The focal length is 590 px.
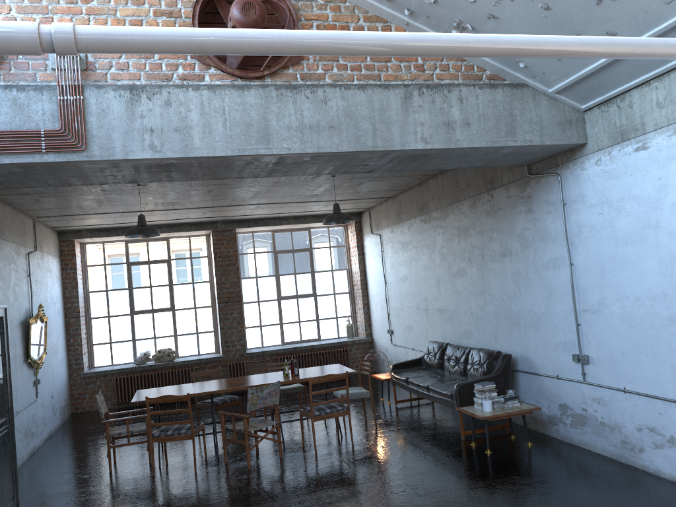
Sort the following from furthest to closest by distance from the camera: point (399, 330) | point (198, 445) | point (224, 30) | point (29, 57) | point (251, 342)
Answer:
point (251, 342)
point (399, 330)
point (198, 445)
point (29, 57)
point (224, 30)

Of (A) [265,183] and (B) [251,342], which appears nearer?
(A) [265,183]

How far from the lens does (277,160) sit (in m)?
5.74

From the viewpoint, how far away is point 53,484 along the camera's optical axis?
738 cm

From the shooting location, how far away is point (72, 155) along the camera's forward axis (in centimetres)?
500

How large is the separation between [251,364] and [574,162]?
9036 mm

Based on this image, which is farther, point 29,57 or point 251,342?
point 251,342

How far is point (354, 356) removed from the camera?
1409 centimetres

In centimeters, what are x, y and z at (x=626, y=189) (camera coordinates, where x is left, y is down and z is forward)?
(-288, -64, 585)

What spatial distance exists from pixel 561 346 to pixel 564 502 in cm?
219

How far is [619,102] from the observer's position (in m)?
5.85

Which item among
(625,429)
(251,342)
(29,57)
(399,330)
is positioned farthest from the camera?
(251,342)

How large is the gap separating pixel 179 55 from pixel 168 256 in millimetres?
9099

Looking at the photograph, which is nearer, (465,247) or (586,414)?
(586,414)

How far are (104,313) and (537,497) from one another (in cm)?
1082

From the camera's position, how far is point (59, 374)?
11522 millimetres

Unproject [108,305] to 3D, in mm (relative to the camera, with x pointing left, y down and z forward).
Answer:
(5281, 1193, 13476)

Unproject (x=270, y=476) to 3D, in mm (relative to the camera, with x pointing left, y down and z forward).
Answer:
(787, 2616, 6875)

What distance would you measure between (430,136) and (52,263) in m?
8.98

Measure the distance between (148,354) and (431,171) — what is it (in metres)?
7.68

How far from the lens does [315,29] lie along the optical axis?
18.9 feet

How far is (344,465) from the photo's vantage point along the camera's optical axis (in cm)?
703

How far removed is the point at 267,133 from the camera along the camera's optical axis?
545cm
